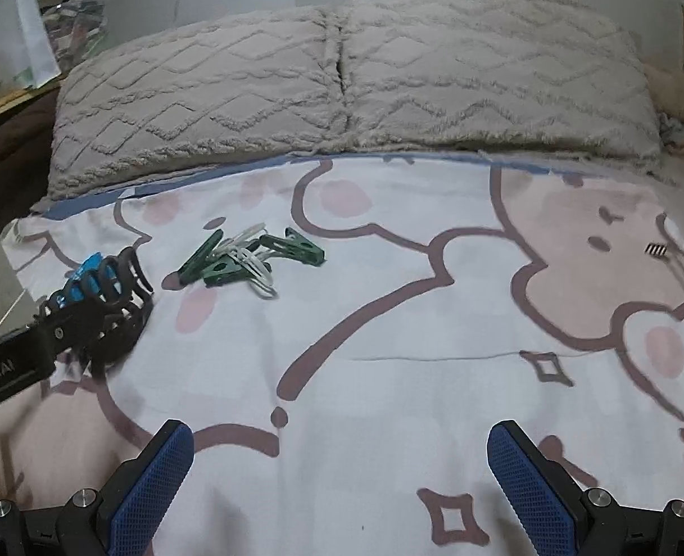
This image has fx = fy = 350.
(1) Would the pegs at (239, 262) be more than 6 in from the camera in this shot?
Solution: yes
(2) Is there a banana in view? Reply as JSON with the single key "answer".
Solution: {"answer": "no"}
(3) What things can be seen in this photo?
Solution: There are green and white pegs, a dark claw-shaped hair clip, something shiny and blue, patterned bedding, textured pale pillows and the gripper's fingers.
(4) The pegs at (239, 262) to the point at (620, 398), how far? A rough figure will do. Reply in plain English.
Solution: As the crow flies, the pegs at (239, 262) to the point at (620, 398) is 10 in.
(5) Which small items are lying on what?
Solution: The green and white pegs and the dark claw-shaped clip are lying on the patterned bedding.
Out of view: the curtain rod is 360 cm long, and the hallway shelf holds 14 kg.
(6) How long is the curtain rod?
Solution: The curtain rod is 360 cm long.
